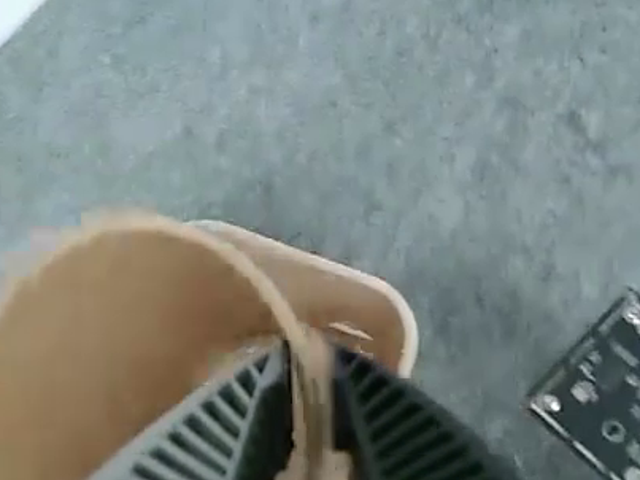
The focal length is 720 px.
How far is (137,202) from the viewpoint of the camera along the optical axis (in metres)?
0.431

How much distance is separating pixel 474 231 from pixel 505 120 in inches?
2.99

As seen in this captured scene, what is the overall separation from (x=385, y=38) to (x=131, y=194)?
0.601ft

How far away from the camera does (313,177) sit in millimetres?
424

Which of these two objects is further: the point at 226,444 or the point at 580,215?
the point at 580,215

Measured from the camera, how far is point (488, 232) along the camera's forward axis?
0.394 meters

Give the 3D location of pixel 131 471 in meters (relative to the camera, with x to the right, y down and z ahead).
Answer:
(-0.025, 0.030, 0.095)

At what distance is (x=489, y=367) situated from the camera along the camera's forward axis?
0.363 m

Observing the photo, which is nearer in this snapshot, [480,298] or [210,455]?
[210,455]

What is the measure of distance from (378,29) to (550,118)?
12.1cm

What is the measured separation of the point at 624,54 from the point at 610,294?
0.514 ft

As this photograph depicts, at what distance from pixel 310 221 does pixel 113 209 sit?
118mm

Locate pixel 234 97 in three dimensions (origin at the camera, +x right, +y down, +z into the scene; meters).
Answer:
(-0.053, -0.088, 0.453)

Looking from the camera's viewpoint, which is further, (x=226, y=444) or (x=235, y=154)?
(x=235, y=154)

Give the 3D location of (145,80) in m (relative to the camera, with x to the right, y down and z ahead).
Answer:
(-0.110, -0.100, 0.464)

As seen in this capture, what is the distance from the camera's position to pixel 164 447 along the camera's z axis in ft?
0.324

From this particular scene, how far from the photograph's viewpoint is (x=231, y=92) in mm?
454

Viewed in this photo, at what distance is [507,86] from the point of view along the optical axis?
434 mm

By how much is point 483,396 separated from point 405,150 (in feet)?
0.491

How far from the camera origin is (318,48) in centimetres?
45.8

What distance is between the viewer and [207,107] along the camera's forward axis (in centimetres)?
45.2
